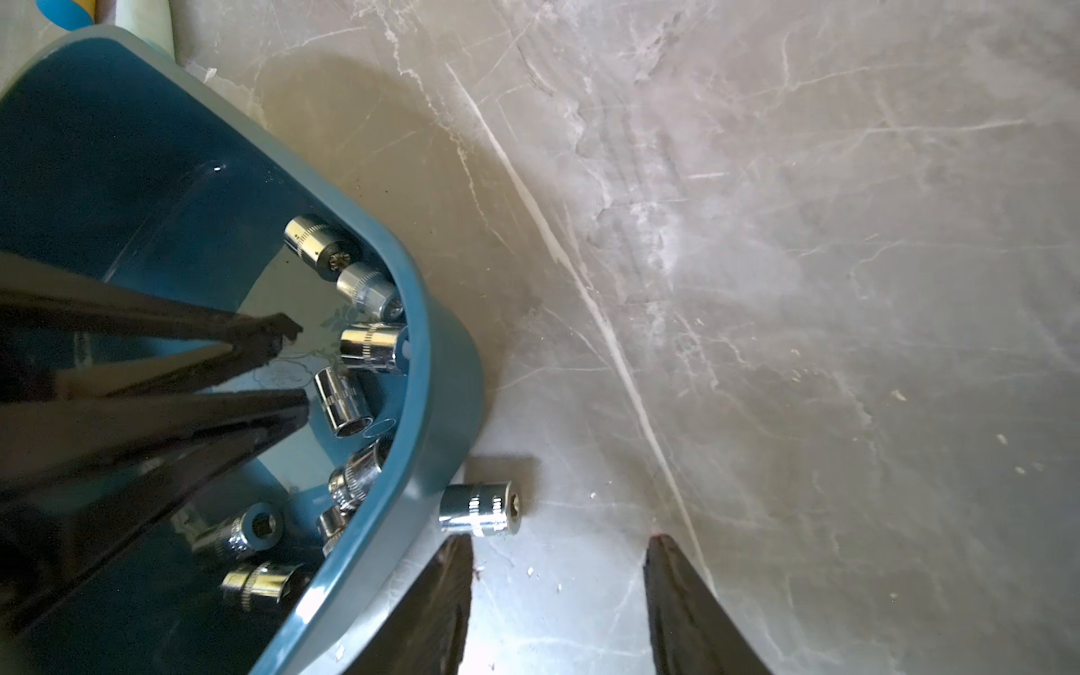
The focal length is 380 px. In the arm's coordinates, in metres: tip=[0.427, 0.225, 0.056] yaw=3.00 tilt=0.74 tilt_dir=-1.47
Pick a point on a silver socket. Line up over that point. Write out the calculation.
Silver socket: at (478, 509)
Going straight down, the gripper lands at: (576, 520)
Error right in the image ~ -0.033 m
Error up in the image ~ 0.004 m
Image right, in the arm's axes = (cos(yaw), sin(yaw)) = (cos(3.00), sin(3.00)) = (-0.990, 0.141)
Image up, in the arm's axes = (-sin(yaw), cos(yaw)) = (-0.141, -0.990)
Move = error right * image right + error up * image up = -0.033 * (-0.990, 0.141) + 0.004 * (-0.141, -0.990) = (0.032, -0.009) m
New position = tip + move = (0.427, 0.225) + (0.032, -0.009) = (0.459, 0.216) m
Distance to move = sqrt(0.032**2 + (-0.009)**2) = 0.033 m
Lined up to begin with (within 0.02 m)? 0.033 >= 0.02, so no
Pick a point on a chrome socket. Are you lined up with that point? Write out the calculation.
Chrome socket: at (373, 343)
Going straight down, the gripper lands at: (576, 520)
Error right in the image ~ -0.076 m
Error up in the image ~ 0.060 m
Image right, in the arm's axes = (cos(yaw), sin(yaw)) = (cos(3.00), sin(3.00)) = (-0.990, 0.141)
Image up, in the arm's axes = (-sin(yaw), cos(yaw)) = (-0.141, -0.990)
Move = error right * image right + error up * image up = -0.076 * (-0.990, 0.141) + 0.060 * (-0.141, -0.990) = (0.067, -0.070) m
New position = tip + move = (0.427, 0.225) + (0.067, -0.070) = (0.494, 0.155) m
Distance to move = sqrt(0.067**2 + (-0.070)**2) = 0.097 m
Lined up (within 0.02 m)? 0.097 >= 0.02, so no
